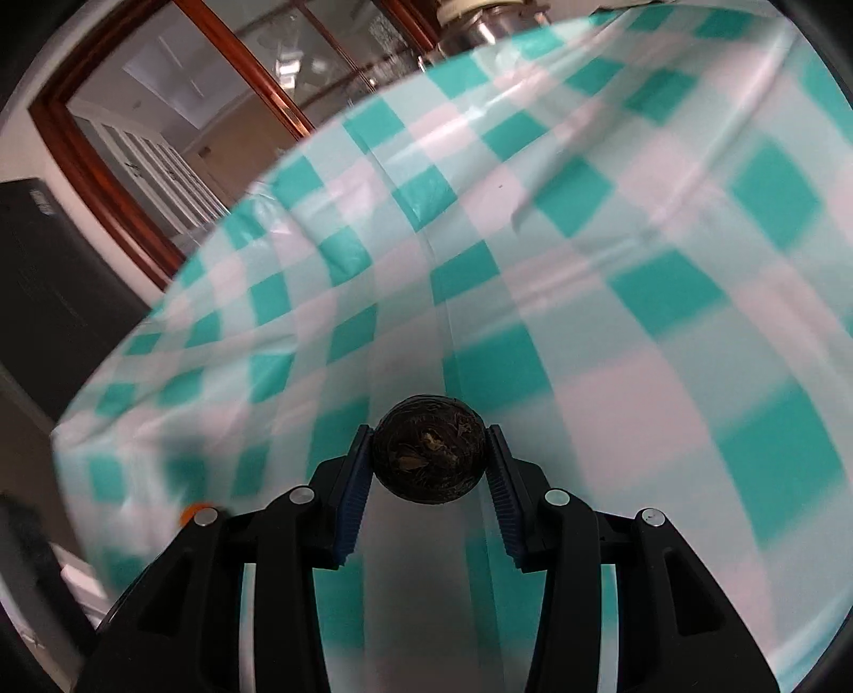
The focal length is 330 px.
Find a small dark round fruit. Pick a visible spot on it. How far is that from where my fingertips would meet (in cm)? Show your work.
Where the fingertips would meet: pixel (431, 445), depth ~ 12.9 cm
Small dark round fruit: pixel (431, 441), depth ~ 10.5 cm
Forward = object depth - fingertip depth = 10.5 - 12.9 = -2.4 cm
Right of the fingertips ~ 0.0 cm
Down from the fingertips ~ -0.8 cm
Total distance = sqrt(forward**2 + right**2 + down**2) = sqrt((-2.4)**2 + 0.0**2 + (-0.8)**2) = 2.5 cm
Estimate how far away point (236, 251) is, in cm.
36.4
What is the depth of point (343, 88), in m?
1.045
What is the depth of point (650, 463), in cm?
10.2
